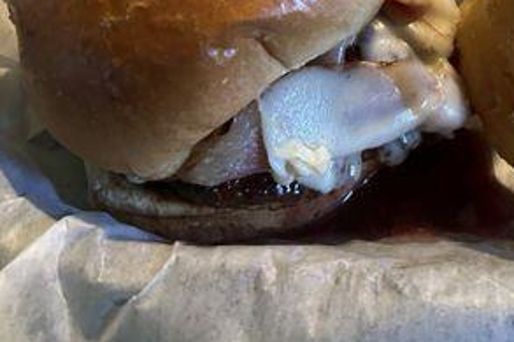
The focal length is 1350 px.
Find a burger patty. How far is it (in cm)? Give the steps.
Location: (258, 190)
Edge pixels: (148, 188), (376, 171)
Apparent size = √((376 - 148)² + (188 - 171)²) = 229 px
Actual size ≈ 5.6 cm
Depth = focal length · actual size / apparent size = 1350 · 5.6 / 229 = 33.0 cm
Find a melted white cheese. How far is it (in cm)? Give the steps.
Location: (367, 95)
Edge pixels: (272, 171), (456, 18)
Apparent size = √((456 - 272)² + (171 - 18)²) = 239 px
Actual size ≈ 5.9 cm
Depth = focal length · actual size / apparent size = 1350 · 5.9 / 239 = 33.3 cm
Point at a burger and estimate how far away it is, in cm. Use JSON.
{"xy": [234, 23], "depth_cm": 30.4}
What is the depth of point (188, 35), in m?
0.30
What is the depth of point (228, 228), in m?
0.33
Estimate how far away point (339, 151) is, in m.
0.33
